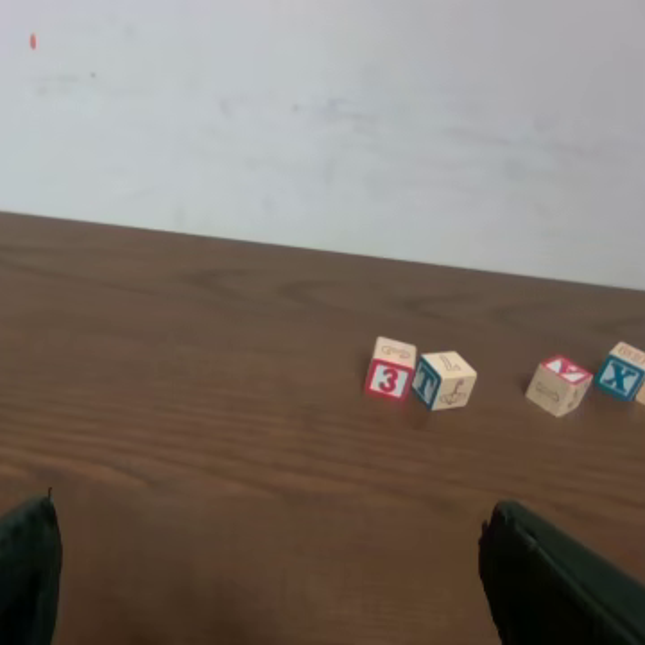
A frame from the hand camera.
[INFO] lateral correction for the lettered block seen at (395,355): right
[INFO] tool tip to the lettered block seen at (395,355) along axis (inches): 11.2
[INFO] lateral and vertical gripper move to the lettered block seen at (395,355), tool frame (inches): right by 3.4, then down by 5.0
